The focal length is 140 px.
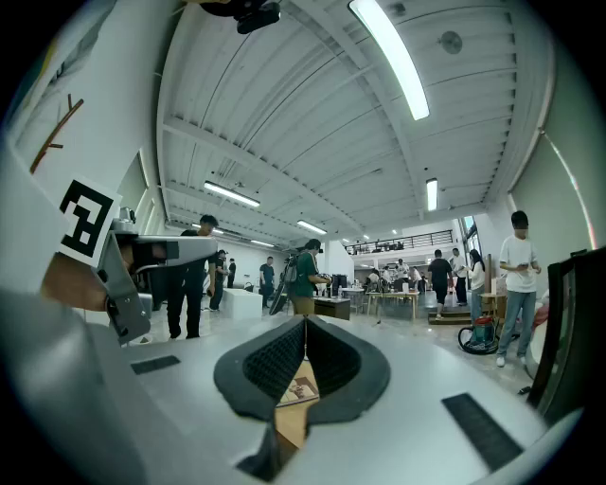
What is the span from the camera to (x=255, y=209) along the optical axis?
402.7cm

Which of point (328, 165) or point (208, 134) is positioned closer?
point (208, 134)

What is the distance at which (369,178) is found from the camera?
7.978 feet

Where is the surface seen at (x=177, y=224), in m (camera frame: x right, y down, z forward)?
(-5.206, -0.743, 4.691)

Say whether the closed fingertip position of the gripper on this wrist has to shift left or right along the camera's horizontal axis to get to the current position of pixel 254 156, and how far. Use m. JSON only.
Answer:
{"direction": "left", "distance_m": 0.814}

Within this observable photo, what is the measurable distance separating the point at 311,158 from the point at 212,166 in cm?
185.6

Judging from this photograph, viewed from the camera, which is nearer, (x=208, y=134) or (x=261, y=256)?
(x=208, y=134)

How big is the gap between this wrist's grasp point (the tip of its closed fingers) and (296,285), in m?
1.742

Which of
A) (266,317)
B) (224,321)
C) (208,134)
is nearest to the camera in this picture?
(208,134)

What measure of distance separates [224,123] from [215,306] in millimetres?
4275

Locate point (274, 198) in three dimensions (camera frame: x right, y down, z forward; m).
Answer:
(-0.753, -1.094, 3.372)

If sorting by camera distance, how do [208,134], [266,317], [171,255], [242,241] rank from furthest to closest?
[242,241]
[266,317]
[208,134]
[171,255]

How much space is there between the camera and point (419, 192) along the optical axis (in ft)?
7.889

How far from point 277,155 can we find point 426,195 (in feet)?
10.553

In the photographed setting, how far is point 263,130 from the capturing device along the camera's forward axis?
161.2cm

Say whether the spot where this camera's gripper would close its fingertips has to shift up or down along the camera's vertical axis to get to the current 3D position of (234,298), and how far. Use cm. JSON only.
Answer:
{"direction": "down", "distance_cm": 130.3}

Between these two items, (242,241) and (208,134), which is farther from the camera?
(242,241)

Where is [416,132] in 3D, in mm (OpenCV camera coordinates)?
(1494, -1492, 1335)

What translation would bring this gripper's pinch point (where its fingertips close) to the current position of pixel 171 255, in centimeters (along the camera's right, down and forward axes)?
(-13.1, -4.0, 1.0)

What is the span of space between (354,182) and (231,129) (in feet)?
7.499

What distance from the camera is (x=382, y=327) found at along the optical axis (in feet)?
9.108

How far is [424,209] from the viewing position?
309.5 centimetres

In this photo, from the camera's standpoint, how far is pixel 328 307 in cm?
197.5

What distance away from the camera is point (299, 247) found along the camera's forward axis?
6.338 m

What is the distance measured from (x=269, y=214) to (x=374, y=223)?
334.1cm

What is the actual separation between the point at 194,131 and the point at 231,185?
4.821ft

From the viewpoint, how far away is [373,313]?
3985mm
